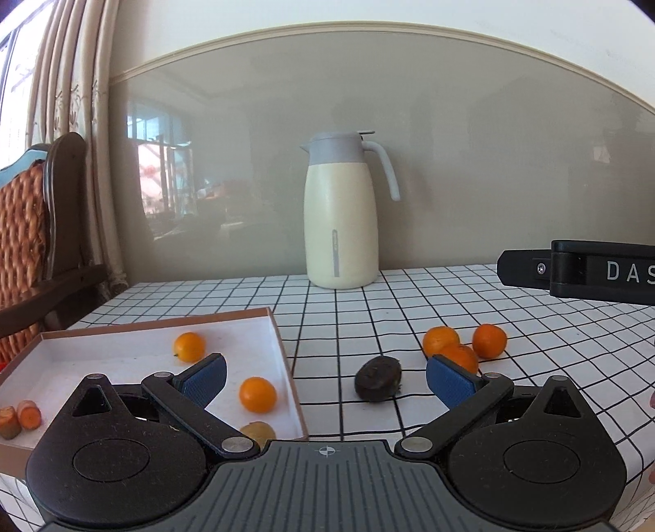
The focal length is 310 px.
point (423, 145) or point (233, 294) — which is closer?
point (233, 294)

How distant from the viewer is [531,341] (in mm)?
309

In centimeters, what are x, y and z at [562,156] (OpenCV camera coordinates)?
(59.9, -32.2, 56.1)

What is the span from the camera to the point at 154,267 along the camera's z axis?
0.664m

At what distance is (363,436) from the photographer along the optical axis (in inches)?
8.25

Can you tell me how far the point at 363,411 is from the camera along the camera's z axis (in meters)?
0.238

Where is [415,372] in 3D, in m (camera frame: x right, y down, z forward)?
(0.086, 0.089, 0.285)

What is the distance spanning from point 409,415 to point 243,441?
0.653 feet

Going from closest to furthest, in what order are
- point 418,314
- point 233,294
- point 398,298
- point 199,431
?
1. point 199,431
2. point 418,314
3. point 398,298
4. point 233,294

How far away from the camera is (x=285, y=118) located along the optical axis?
0.570 meters

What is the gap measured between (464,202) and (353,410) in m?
0.540

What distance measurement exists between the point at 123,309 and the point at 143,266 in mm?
221

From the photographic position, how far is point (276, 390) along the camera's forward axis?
0.877ft

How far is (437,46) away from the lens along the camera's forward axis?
0.508 m

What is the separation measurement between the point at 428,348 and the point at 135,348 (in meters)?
0.335

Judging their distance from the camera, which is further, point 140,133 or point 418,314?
point 140,133

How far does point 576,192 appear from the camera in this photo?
58.5 cm

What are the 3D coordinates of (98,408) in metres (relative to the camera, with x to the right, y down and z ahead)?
(-0.073, 0.040, 0.071)

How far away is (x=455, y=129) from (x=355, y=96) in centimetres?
22.6

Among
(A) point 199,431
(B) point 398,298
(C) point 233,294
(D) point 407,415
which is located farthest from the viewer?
(C) point 233,294

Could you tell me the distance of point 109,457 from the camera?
1.80 inches

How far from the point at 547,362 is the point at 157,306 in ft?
1.938

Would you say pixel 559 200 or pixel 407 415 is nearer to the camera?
pixel 407 415
